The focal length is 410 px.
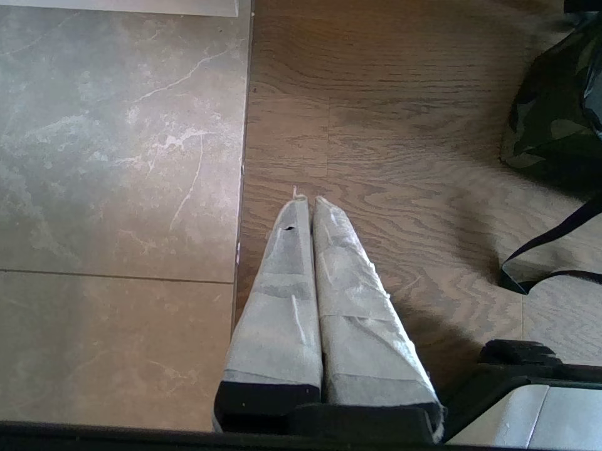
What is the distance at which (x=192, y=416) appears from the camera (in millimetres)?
565

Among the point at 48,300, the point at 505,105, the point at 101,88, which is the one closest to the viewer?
the point at 48,300

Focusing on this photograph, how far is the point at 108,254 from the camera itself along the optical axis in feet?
1.917

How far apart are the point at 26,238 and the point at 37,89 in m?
0.230

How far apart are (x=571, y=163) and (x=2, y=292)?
817 millimetres

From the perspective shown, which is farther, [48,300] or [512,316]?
[512,316]

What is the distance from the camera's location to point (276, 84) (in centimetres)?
64.1

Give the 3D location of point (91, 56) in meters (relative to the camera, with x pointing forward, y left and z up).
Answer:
(0.620, 0.327, 0.265)

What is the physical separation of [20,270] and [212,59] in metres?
0.431

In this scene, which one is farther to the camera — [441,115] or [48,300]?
[441,115]

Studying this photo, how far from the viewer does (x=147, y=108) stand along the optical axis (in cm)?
61.8

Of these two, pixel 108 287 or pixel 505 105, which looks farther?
pixel 505 105

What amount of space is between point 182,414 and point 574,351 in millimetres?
582

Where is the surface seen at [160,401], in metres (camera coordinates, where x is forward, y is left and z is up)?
(0.564, 0.199, -0.251)

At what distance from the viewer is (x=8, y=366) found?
55.7cm

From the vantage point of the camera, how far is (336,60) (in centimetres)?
65.3

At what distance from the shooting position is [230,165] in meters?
0.620

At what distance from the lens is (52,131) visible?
599mm

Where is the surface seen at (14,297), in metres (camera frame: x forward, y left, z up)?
(0.567, 0.417, -0.106)

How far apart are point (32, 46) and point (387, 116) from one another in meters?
0.565

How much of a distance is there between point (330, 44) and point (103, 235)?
45.7 centimetres

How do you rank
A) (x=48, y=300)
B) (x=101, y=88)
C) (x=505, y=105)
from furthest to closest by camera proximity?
(x=505, y=105) > (x=101, y=88) > (x=48, y=300)

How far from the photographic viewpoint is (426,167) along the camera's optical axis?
25.37 inches
